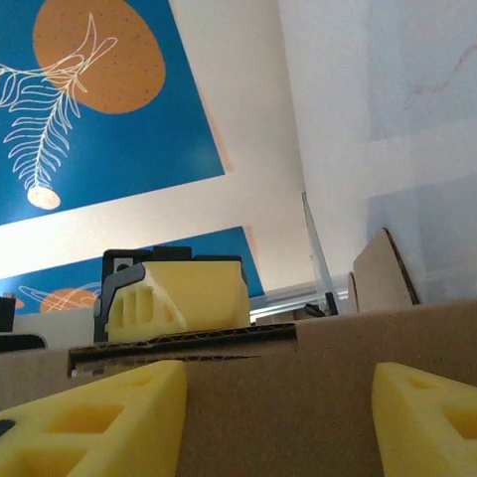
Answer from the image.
1. Say whether the cardboard at (380, 283) is less than 5.9 cm from the pincer tips.
No
2. What's the left-right and up-down distance between where the gripper is pointing and the box at (278, 404), in centimetres? Tell me briefly.
Move 0.0 cm left and 0.5 cm down.
